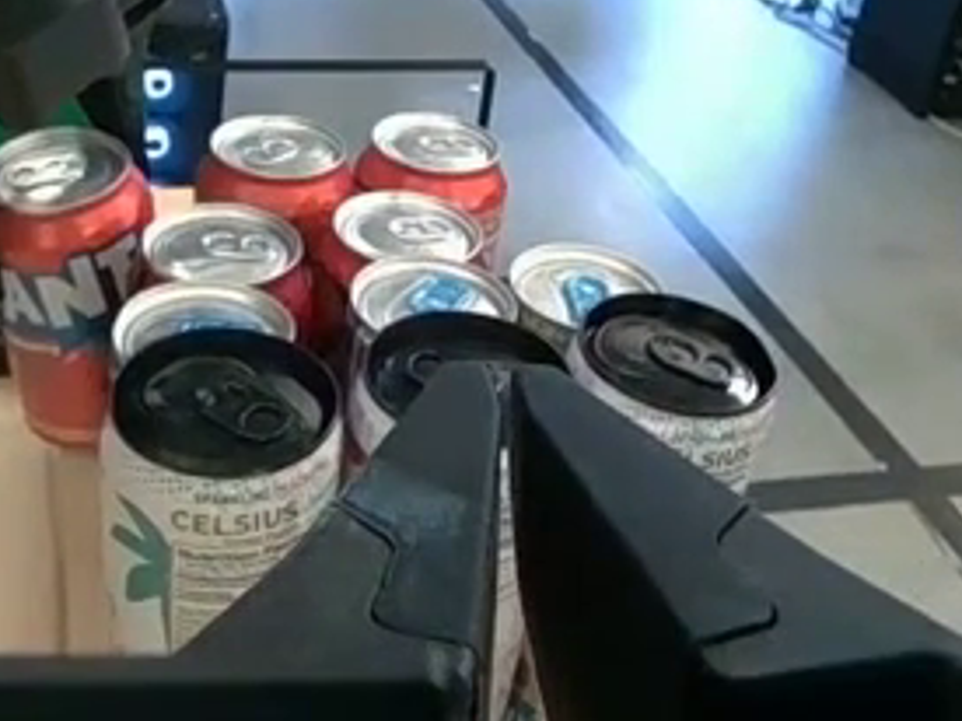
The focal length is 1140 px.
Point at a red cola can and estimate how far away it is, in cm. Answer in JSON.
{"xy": [278, 169], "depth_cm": 43.9}
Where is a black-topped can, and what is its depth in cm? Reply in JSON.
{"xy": [669, 358], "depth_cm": 30.6}
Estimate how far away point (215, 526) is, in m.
0.25
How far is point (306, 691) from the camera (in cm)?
3.5
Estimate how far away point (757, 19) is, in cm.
389.6
